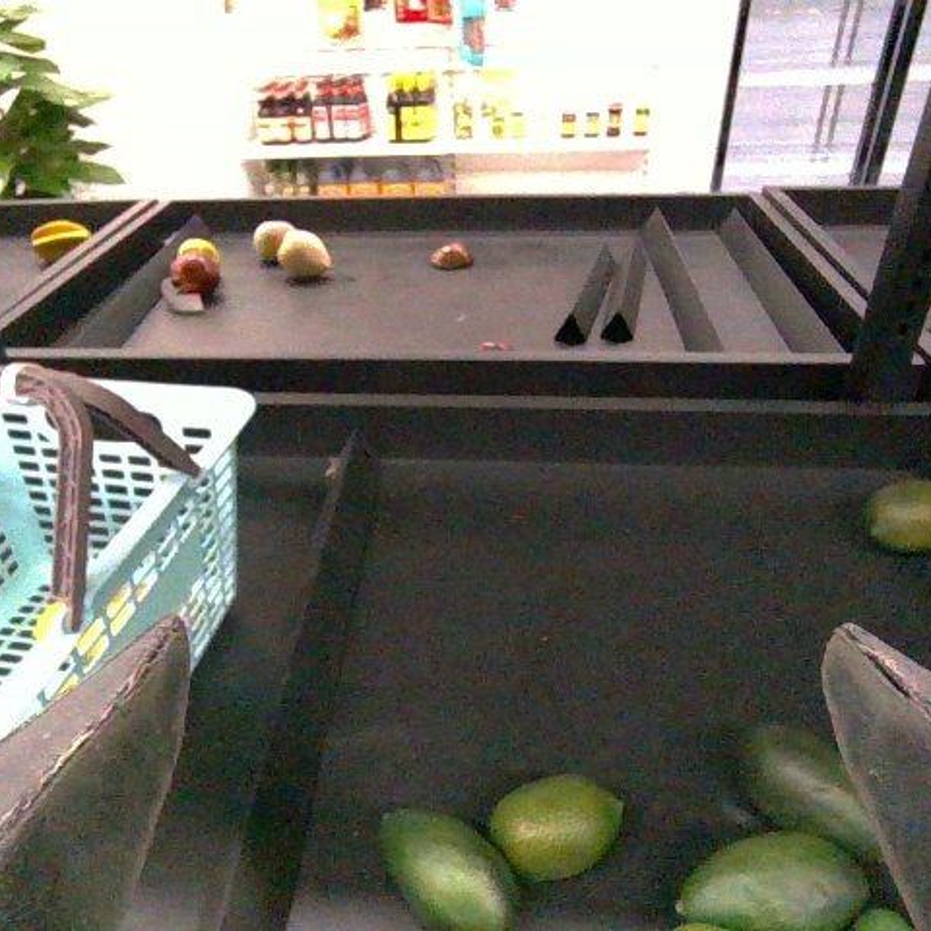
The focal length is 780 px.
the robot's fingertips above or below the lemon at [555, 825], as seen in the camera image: above
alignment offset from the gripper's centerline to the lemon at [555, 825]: 5.9 cm right, 34.2 cm down
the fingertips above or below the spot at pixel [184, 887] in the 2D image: above
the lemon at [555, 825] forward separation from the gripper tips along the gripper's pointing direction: 21.7 cm
